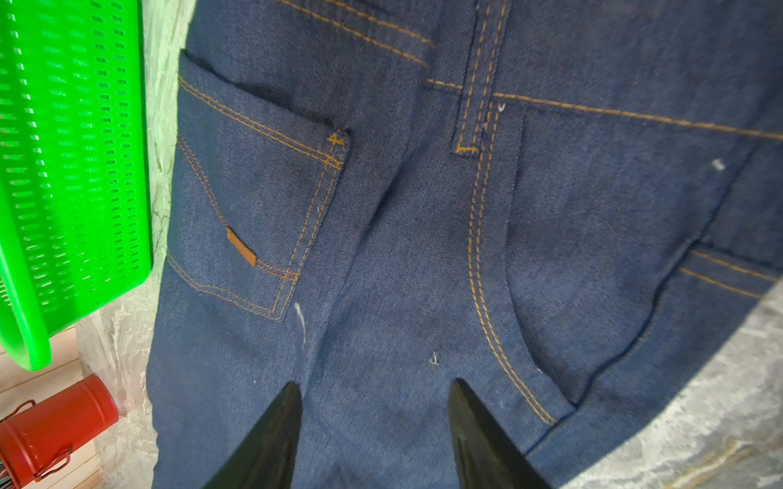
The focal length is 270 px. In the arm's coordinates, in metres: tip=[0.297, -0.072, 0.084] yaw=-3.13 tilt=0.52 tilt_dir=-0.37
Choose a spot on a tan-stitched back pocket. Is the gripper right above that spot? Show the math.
Tan-stitched back pocket: at (259, 161)
Spot straight below the gripper: (421, 313)
Offset right in the picture: about -0.090 m
Offset up in the picture: about 0.071 m
Picture right, in the arm's axes = (cos(yaw), sin(yaw)) = (cos(-3.13), sin(-3.13)) = (-1.000, -0.012)
Picture up, in the arm's axes = (-sin(yaw), cos(yaw)) = (0.012, -1.000)
Move = offset right * picture right + offset up * picture up = -0.090 * (-1.000, -0.012) + 0.071 * (0.012, -1.000) = (0.091, -0.070) m
New position = tip + move = (0.297, -0.072) + (0.091, -0.070) = (0.388, -0.142) m
Distance to move = sqrt(0.091^2 + (-0.070)^2) = 0.115 m
Lined up (within 0.02 m)? 0.115 >= 0.02, so no
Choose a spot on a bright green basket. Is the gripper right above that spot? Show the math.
Bright green basket: at (74, 209)
Spot straight below the gripper: (421, 313)
Offset right in the picture: about -0.244 m
Offset up in the picture: about 0.039 m
Picture right, in the arm's axes = (cos(yaw), sin(yaw)) = (cos(-3.13), sin(-3.13)) = (-1.000, -0.012)
Picture up, in the arm's axes = (-sin(yaw), cos(yaw)) = (0.012, -1.000)
Move = offset right * picture right + offset up * picture up = -0.244 * (-1.000, -0.012) + 0.039 * (0.012, -1.000) = (0.244, -0.036) m
New position = tip + move = (0.297, -0.072) + (0.244, -0.036) = (0.541, -0.108) m
Distance to move = sqrt(0.244^2 + (-0.036)^2) = 0.247 m
Lined up (within 0.02 m)? 0.247 >= 0.02, so no
